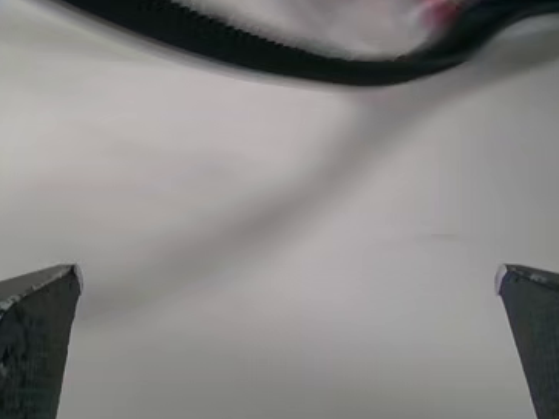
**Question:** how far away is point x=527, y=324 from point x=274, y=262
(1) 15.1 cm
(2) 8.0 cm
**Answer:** (2) 8.0 cm

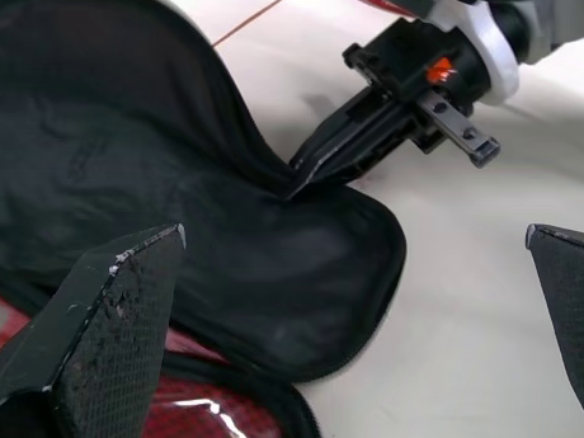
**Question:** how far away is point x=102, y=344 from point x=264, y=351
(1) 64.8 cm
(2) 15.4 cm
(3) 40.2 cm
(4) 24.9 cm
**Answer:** (2) 15.4 cm

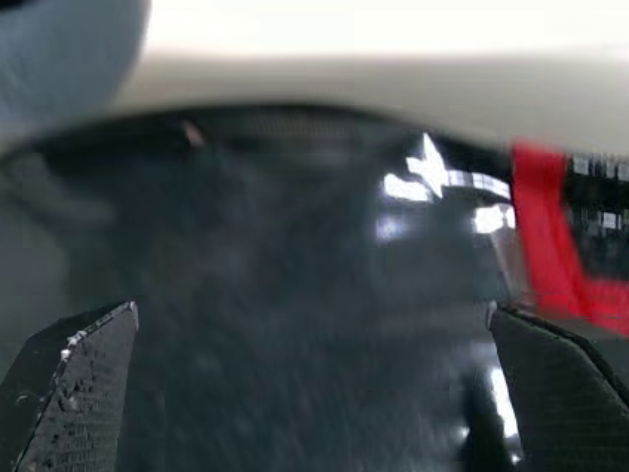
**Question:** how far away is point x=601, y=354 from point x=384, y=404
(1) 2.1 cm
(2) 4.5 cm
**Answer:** (2) 4.5 cm

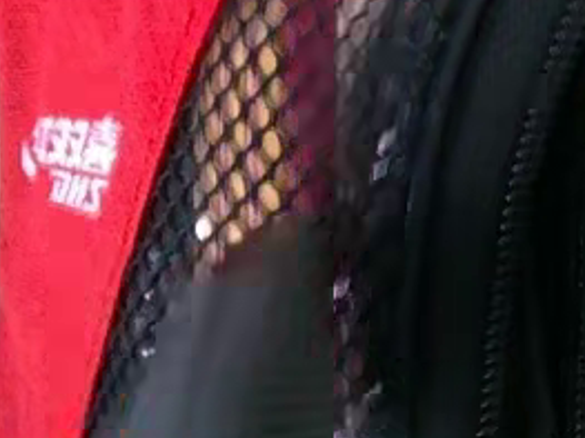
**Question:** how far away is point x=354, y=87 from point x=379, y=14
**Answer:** 0.9 cm

